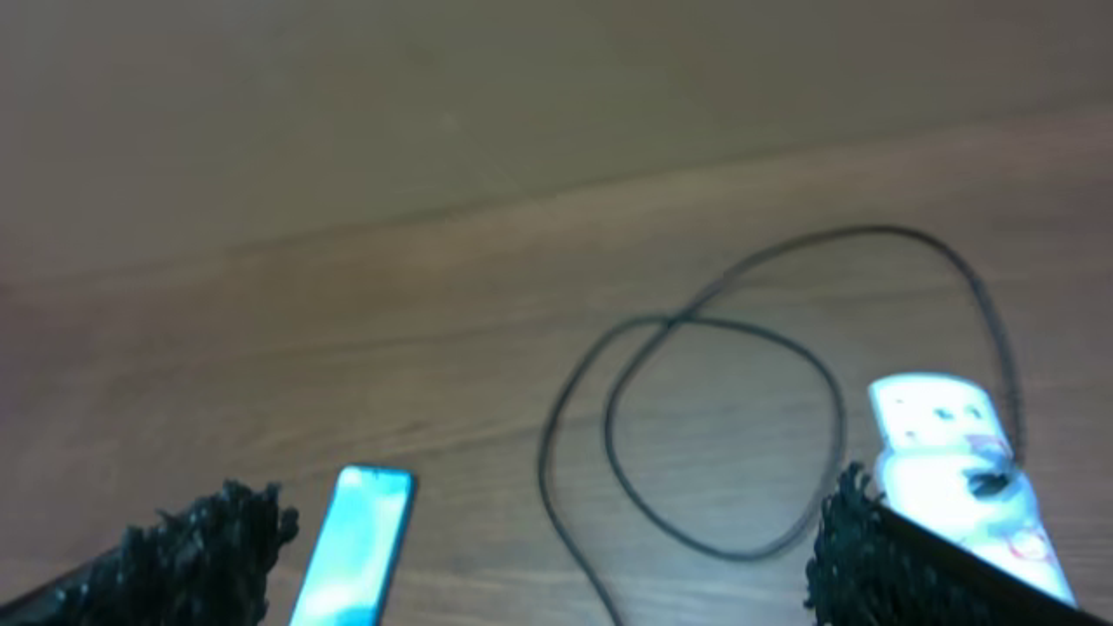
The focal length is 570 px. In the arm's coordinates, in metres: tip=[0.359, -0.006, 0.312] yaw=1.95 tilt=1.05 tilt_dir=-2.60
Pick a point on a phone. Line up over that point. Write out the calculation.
Phone: pixel (341, 597)
Spot straight below the gripper: below the image
Error right in the image: about -0.261 m
Error up in the image: about 0.034 m
Image right, in the arm's axes = (cos(yaw), sin(yaw)) = (cos(1.95), sin(1.95)) = (-0.370, 0.929)
Image up, in the arm's axes = (-sin(yaw), cos(yaw)) = (-0.929, -0.370)
Move = error right * image right + error up * image up = -0.261 * (-0.370, 0.929) + 0.034 * (-0.929, -0.370) = (0.065, -0.255) m
Goal = tip + move = (0.359, -0.006) + (0.065, -0.255) = (0.424, -0.261) m
Distance to move = sqrt(0.065^2 + (-0.255)^2) = 0.263 m
Lined up before the move (within 0.02 m)? 0.263 >= 0.02, so no
